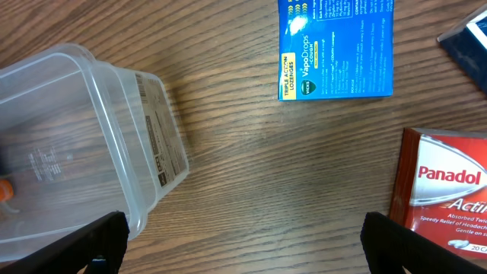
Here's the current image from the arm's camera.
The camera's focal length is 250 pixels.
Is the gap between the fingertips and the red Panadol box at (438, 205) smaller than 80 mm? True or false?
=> false
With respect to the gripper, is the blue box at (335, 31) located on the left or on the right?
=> My answer: right.
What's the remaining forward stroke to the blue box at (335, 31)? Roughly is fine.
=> About 0.12 m.
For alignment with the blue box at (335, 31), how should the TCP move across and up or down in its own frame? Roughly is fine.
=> The in-plane displacement from the gripper axis to the blue box at (335, 31) amounts to 0.07 m to the right and 0.07 m up.
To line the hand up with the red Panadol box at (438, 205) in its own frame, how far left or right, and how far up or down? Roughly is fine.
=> You'd move 0.14 m to the right and 0.05 m down.
